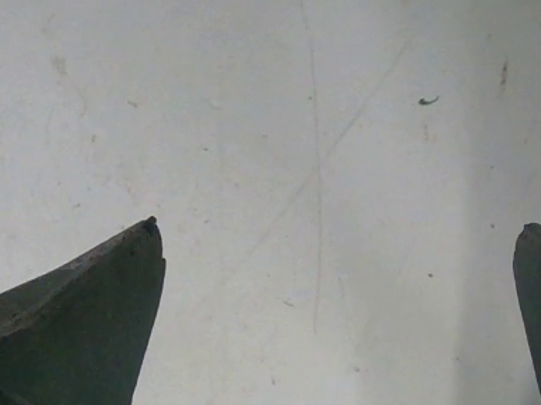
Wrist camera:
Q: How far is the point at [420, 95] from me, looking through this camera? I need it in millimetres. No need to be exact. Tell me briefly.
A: About 356 mm.
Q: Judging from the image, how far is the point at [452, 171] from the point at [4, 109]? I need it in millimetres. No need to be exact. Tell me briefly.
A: About 299 mm, straight-line.
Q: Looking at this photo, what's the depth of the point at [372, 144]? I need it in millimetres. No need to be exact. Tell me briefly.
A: It's about 371 mm away.
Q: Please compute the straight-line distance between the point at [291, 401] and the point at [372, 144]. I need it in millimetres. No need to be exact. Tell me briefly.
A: Around 189 mm, point to point.
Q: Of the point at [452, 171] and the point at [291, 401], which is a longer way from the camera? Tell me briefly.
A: The point at [291, 401] is further.
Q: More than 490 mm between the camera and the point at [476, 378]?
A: no
